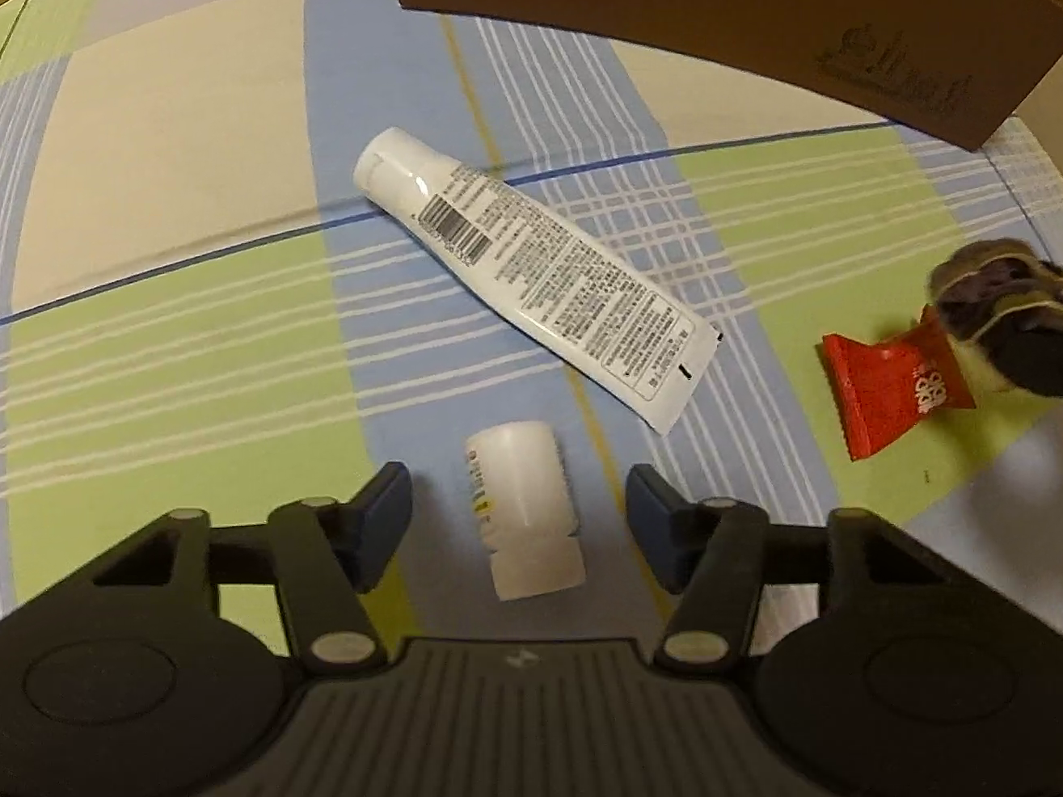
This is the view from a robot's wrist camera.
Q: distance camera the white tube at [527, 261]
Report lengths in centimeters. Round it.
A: 20cm
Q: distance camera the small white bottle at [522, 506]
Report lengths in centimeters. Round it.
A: 15cm
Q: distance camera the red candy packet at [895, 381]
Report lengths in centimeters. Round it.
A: 19cm
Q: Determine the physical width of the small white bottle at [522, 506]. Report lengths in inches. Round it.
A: 1in
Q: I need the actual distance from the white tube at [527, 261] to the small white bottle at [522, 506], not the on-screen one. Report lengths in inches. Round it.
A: 3in
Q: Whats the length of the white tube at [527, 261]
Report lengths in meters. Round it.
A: 0.14m
